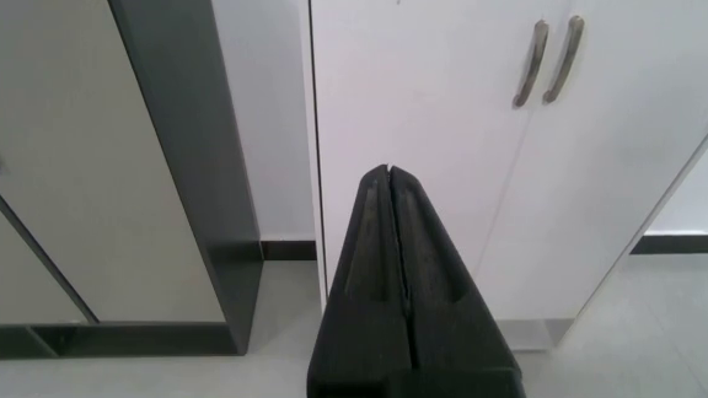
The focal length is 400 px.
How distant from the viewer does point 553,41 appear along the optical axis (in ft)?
1.33

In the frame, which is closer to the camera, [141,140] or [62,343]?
[141,140]

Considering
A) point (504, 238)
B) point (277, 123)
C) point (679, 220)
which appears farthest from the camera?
point (679, 220)

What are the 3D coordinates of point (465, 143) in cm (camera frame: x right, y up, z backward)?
(13.2, 6.7, -48.8)

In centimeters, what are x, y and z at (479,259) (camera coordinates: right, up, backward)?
(20.1, -9.7, -65.5)

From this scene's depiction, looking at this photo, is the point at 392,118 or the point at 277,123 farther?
the point at 277,123

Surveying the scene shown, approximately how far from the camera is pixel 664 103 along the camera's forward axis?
0.46 m

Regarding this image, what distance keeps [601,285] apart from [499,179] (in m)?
0.35

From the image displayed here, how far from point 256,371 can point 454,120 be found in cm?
68.9

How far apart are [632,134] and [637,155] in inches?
1.53

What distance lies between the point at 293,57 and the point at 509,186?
41.7cm

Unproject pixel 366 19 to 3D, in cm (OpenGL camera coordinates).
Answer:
(1.2, 16.9, -38.2)

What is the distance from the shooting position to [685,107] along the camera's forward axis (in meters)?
0.47

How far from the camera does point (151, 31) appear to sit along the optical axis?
1.468 ft

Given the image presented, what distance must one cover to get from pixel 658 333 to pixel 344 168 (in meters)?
0.89

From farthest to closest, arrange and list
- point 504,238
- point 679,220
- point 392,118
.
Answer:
point 679,220 > point 504,238 > point 392,118

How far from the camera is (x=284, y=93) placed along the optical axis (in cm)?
75.3

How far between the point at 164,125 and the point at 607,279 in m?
0.72

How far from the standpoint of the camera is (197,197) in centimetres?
59.2

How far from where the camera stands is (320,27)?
1.265 ft

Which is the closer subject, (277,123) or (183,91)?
(183,91)

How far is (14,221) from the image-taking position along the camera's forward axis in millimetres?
580

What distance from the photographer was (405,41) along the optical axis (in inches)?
15.66
